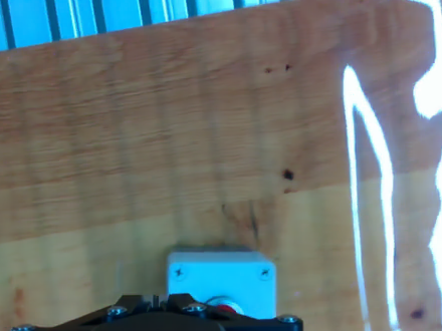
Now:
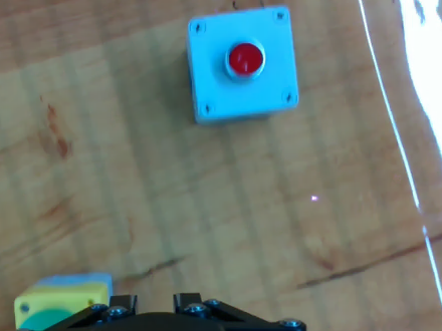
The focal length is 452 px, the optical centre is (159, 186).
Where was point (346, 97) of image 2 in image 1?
[330, 318]
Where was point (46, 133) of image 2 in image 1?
[9, 317]
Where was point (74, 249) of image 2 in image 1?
out of view
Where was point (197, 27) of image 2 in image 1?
[178, 270]
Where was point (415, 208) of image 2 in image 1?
out of view
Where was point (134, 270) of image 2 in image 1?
out of view
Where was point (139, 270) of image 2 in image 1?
out of view
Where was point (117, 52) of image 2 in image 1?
[97, 241]
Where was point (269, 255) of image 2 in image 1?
out of view
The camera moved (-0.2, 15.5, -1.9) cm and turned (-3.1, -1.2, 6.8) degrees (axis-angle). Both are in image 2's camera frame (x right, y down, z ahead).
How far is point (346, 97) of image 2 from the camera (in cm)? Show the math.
In image 1: (330, 318)
Lens distortion: small
Without the rotation = (330, 318) rotated by (3.1, 1.2, -6.8) degrees = (352, 271)
Parallax in y = 271 - 97 = 174 px
Pixels from centre = 271 - 186 = 85 px
Depth = (focal length * move down - pixels from centre * move ahead) / parallax = (452 * 15.5 - 85 * (-1.9)) / 174 = (7006 - (-161.5)) / 174 = 7167.5 / 174 = 41.2 cm
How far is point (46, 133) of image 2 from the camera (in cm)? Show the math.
In image 1: (9, 317)
Lens distortion: small
Without the rotation = (9, 317) rotated by (3.1, 1.2, -6.8) degrees = (36, 306)
Parallax in y = 306 - 133 = 173 px
Pixels from centre = 306 - 186 = 120 px
Depth = (focal length * move down - pixels from centre * move ahead) / parallax = (452 * 15.5 - 120 * (-1.9)) / 173 = (7006 - (-228)) / 173 = 7234 / 173 = 41.8 cm
